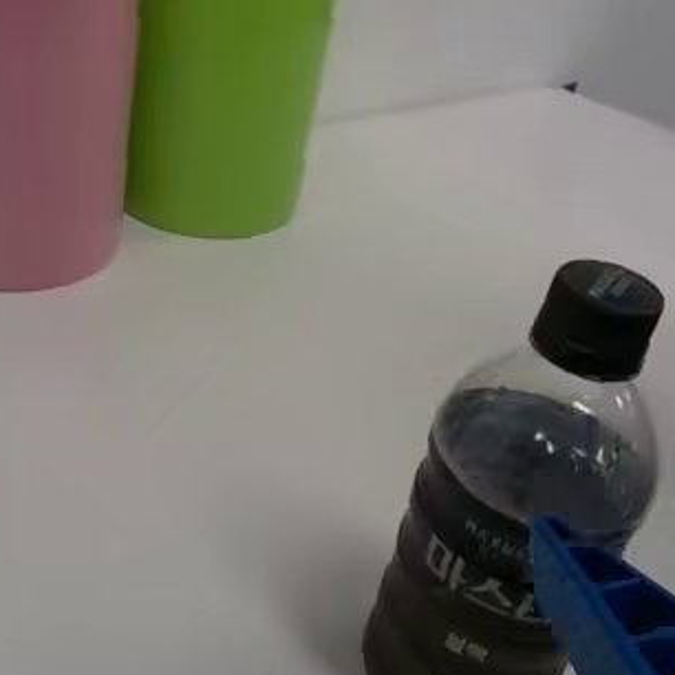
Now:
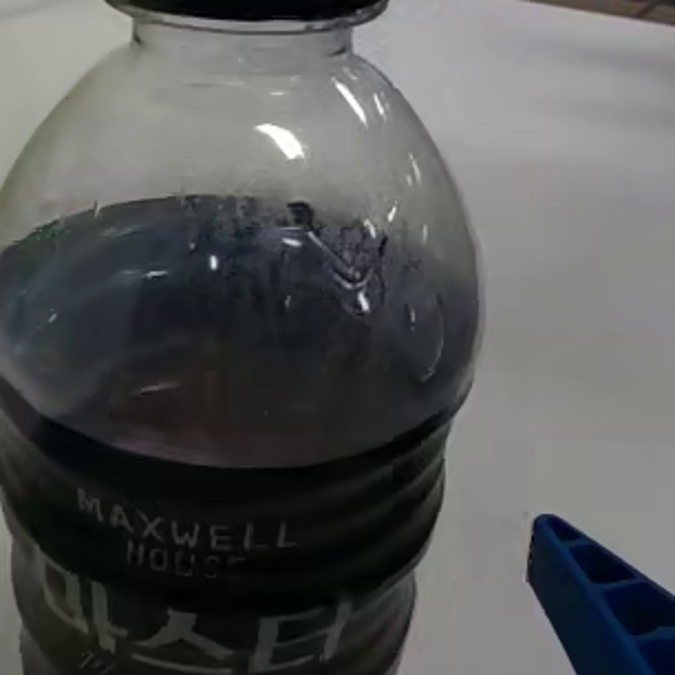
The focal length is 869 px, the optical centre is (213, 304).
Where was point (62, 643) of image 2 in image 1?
[426, 581]
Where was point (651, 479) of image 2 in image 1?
out of view
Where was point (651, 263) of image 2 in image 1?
out of view
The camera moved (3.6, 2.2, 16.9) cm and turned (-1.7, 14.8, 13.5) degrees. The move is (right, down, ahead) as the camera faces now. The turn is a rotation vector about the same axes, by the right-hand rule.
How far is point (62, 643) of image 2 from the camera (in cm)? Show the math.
Match in image 1: (426, 581)
Lens distortion: small
Without the rotation = (426, 581) rotated by (1.7, -14.8, -13.5) degrees = (251, 514)
Shift in x = 251 - 62 = 189 px
Pixels from centre = 251 - 213 = 38 px
Depth = (focal length * move right - pixels from centre * move ahead) / shift = (869 * 3.6 - 38 * 16.9) / 189 = (3128.4 - 642.2) / 189 = 2486.2 / 189 = 13.2 cm
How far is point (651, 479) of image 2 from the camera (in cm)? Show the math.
Match in image 1: out of view, so can't triangulate
Depth ~ 26.7 cm
